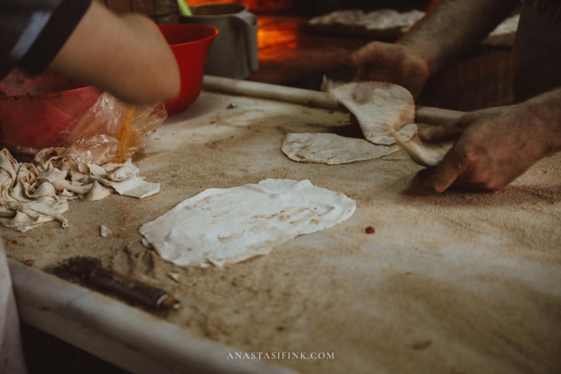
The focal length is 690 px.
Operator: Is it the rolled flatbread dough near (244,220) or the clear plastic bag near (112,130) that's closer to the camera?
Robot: the rolled flatbread dough
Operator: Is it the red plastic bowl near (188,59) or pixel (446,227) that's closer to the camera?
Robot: pixel (446,227)
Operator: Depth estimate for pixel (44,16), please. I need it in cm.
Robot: 58.7 centimeters
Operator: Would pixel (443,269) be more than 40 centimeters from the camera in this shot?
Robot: yes
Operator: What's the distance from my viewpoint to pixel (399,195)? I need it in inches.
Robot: 32.5 inches
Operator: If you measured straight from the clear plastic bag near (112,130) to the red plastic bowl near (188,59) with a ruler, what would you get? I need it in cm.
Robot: 18.0 centimeters
